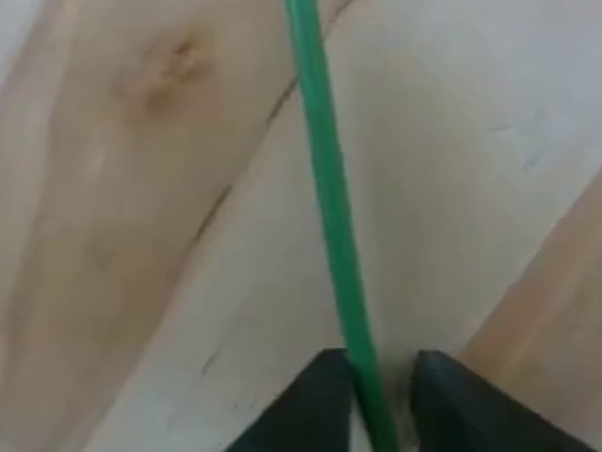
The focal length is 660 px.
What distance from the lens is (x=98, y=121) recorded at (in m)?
0.117

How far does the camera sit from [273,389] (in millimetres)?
124

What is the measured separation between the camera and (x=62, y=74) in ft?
0.380

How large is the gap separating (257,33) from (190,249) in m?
0.039

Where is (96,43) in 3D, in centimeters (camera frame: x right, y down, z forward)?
(-3.5, -3.1, 11.5)

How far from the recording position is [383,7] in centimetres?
10.5

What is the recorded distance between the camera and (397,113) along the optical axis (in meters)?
0.106

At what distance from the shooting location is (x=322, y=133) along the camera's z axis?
0.105m

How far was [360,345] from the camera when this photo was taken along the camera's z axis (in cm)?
10.4

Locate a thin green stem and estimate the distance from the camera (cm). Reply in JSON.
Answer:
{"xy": [318, 157], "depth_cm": 10.5}

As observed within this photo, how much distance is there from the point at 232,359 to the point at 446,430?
5.1 cm

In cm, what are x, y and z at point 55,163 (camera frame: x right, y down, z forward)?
(-4.3, -1.1, 11.8)

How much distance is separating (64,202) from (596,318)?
9.5 cm

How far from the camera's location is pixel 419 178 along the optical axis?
107 mm
